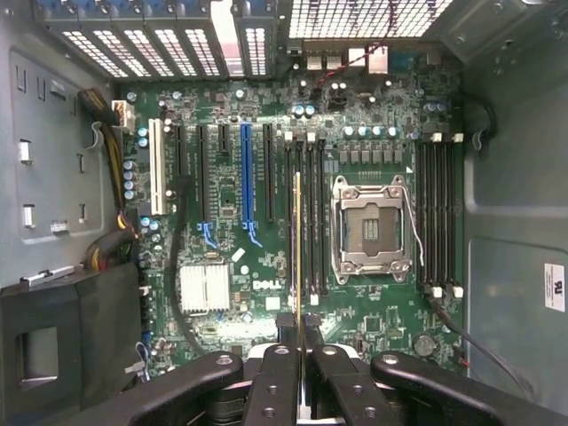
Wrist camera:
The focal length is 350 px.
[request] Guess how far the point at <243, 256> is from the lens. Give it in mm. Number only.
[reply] 331
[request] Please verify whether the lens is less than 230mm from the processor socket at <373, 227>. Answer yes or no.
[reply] No.
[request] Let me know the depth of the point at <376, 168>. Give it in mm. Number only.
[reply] 332
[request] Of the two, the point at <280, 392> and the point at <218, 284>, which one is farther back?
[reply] point at <218, 284>
